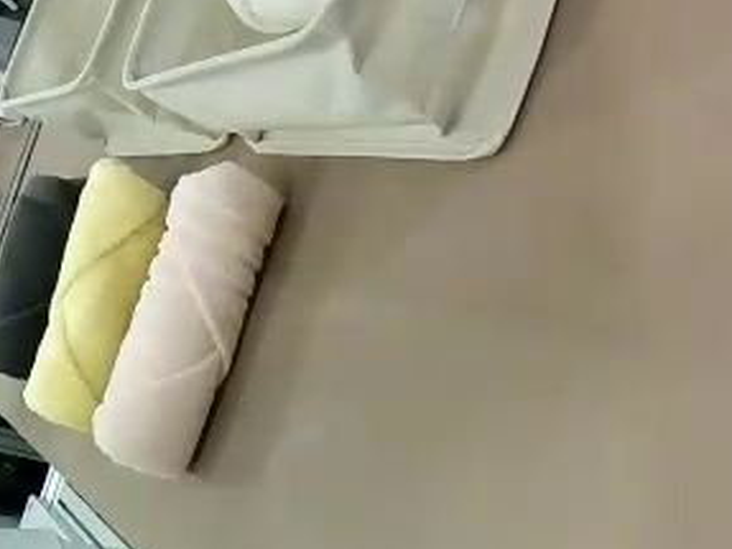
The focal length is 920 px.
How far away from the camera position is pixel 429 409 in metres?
0.478

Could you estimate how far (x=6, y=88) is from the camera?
35.23 inches

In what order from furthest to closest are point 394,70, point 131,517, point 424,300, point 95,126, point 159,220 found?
point 95,126 > point 159,220 > point 131,517 > point 424,300 > point 394,70

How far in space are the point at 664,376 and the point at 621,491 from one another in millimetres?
51

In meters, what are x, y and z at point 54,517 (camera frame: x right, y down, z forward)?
(-0.399, 0.310, 1.123)

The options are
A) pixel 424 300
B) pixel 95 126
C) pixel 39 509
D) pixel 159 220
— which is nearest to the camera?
pixel 424 300

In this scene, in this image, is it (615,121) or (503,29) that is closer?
(615,121)

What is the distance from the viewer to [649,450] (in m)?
0.374

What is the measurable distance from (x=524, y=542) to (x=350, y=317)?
0.195m

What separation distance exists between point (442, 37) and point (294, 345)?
8.70 inches

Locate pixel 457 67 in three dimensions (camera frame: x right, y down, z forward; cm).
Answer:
(5.0, -11.0, 48.8)

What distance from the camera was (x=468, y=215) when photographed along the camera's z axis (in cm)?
50.6

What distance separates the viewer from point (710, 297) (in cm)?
37.6

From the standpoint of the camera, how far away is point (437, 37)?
47.0 centimetres

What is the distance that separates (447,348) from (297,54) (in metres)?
0.167

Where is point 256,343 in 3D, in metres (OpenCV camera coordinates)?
(-0.073, 0.046, 0.623)

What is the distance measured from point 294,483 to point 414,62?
0.252m

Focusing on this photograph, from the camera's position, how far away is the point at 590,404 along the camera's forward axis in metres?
0.405

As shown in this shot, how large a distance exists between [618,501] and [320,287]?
0.878ft

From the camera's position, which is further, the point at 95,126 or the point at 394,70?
the point at 95,126

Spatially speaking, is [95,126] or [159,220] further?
[95,126]

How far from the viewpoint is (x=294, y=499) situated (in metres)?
0.536

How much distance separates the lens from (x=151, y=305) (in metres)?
0.618
